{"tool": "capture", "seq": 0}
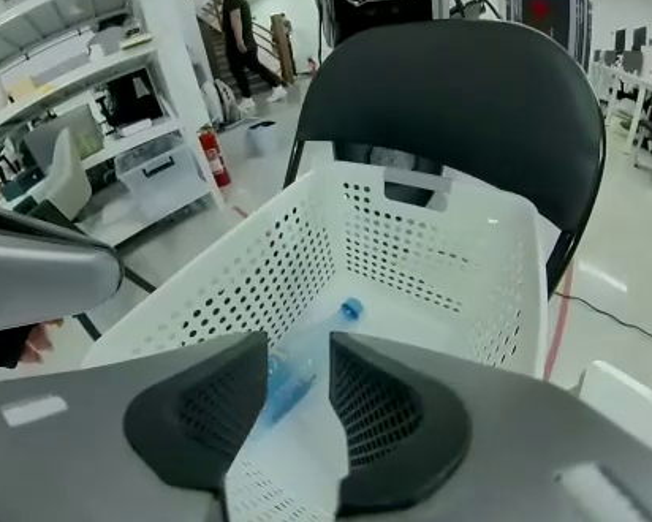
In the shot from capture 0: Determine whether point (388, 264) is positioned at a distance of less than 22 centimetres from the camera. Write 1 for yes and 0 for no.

0

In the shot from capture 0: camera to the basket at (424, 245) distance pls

around 30.1 centimetres

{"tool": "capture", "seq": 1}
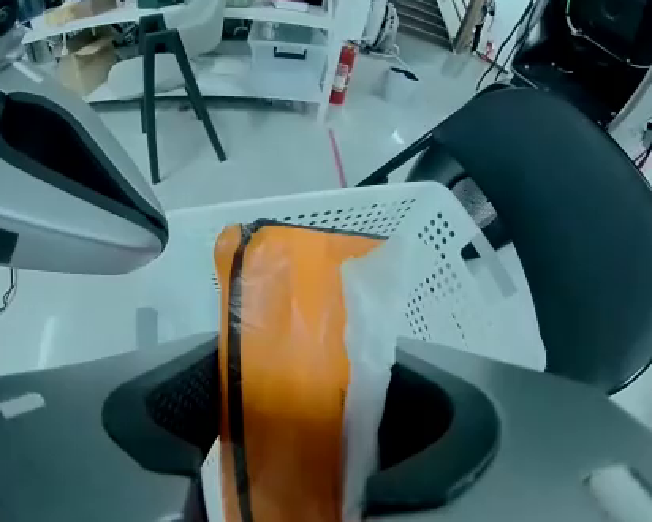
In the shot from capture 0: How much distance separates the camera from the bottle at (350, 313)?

around 36.3 centimetres

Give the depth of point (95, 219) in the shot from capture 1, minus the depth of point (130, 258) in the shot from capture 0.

-109.6 centimetres

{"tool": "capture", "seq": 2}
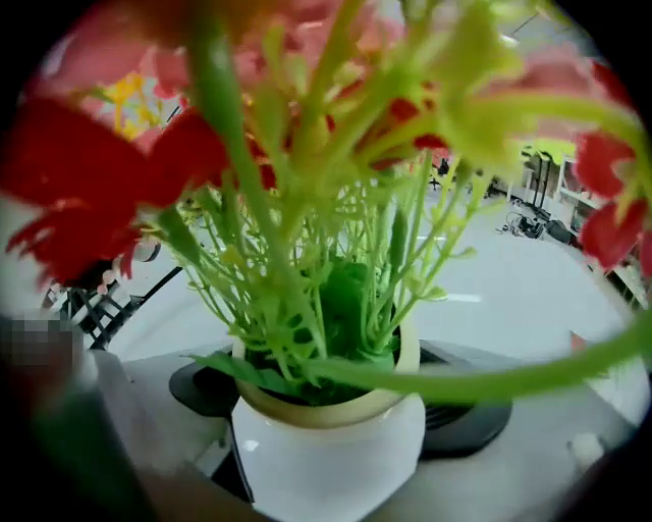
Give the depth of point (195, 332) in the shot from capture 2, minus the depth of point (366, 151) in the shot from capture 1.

-57.6 centimetres

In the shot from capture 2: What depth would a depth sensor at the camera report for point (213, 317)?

around 82.4 centimetres

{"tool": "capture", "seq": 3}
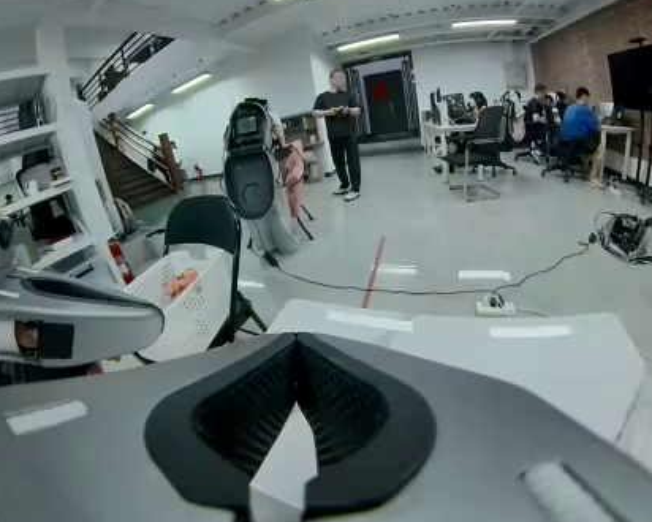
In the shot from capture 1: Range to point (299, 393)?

around 7.4 centimetres

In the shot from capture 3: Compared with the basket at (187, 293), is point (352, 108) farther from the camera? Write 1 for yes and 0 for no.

1

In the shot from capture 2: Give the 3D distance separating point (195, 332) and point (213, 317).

around 15.4 centimetres

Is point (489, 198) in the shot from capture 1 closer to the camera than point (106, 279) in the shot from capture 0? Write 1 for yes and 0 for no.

0

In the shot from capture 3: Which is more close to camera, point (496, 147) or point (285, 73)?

point (496, 147)

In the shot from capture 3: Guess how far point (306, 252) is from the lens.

around 198.0 centimetres

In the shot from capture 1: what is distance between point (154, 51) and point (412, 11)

around 424.1 centimetres

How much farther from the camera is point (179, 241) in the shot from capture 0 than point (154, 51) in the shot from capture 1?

78.1 centimetres

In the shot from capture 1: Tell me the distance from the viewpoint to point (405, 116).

around 160.6 centimetres

